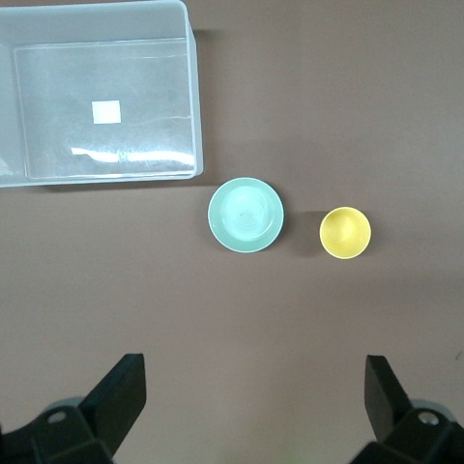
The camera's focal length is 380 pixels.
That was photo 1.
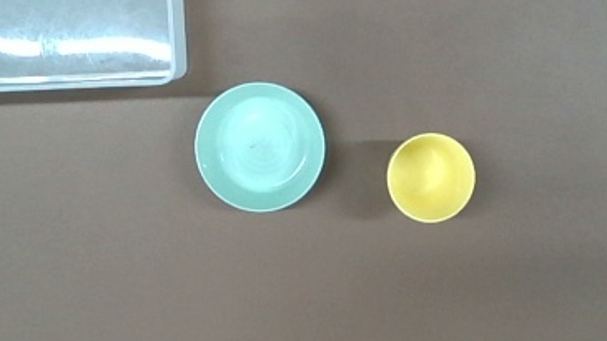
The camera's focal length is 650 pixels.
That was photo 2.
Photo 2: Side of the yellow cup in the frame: right.
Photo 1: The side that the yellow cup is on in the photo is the right.
